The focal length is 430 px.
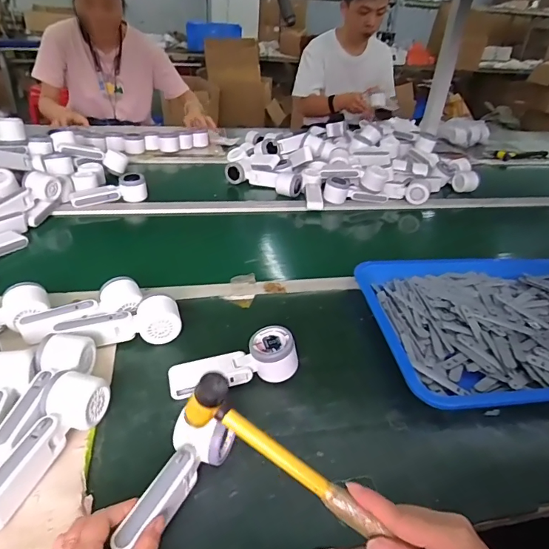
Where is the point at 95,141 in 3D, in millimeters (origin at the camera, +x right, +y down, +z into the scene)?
(-527, -390, 1261)

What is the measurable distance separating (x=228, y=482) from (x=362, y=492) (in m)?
0.180

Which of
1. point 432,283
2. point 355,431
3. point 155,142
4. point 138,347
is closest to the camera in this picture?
point 355,431

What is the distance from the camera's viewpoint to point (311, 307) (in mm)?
705

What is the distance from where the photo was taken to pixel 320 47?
1.845 metres

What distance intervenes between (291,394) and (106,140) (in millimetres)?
1053

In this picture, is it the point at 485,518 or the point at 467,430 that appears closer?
the point at 485,518

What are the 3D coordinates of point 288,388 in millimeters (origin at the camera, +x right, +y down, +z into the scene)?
(18, 152, 571)

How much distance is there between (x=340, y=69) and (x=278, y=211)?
110.4 centimetres

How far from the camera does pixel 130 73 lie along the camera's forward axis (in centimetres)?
163.4

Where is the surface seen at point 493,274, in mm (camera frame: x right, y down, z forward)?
(420, -1, 824)

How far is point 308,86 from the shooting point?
1.948 m

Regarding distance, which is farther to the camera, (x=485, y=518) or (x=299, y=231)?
(x=299, y=231)

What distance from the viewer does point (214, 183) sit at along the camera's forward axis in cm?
146.1

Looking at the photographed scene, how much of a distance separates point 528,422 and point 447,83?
1.090 metres

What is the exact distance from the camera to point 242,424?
332mm

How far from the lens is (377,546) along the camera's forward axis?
314 millimetres

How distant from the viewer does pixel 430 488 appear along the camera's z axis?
1.525ft

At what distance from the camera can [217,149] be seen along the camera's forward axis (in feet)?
4.728

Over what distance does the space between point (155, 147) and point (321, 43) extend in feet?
3.275

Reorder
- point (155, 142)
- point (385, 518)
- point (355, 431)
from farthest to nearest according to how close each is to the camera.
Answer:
point (155, 142) → point (355, 431) → point (385, 518)

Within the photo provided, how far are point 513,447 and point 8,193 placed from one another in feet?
3.191

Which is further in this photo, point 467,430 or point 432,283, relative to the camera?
point 432,283
